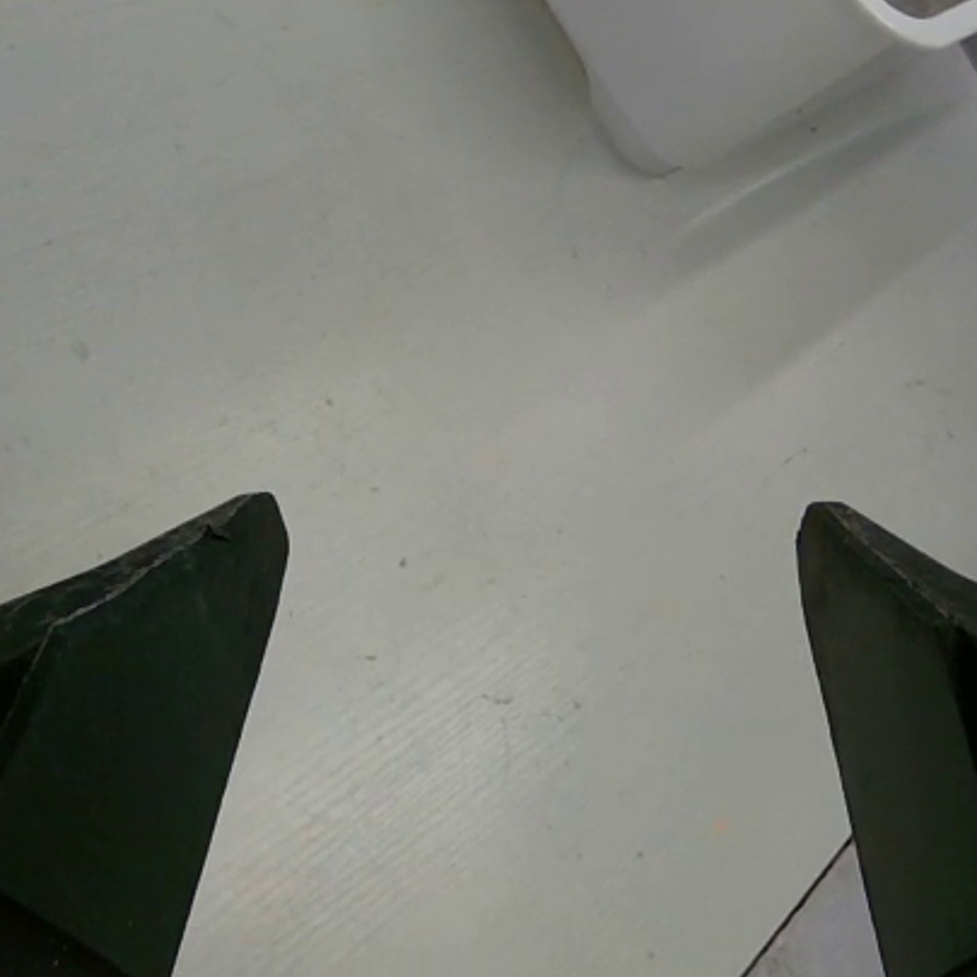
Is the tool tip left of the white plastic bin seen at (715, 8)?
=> yes
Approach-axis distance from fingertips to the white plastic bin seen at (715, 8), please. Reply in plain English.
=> About 28.4 cm along the axis.
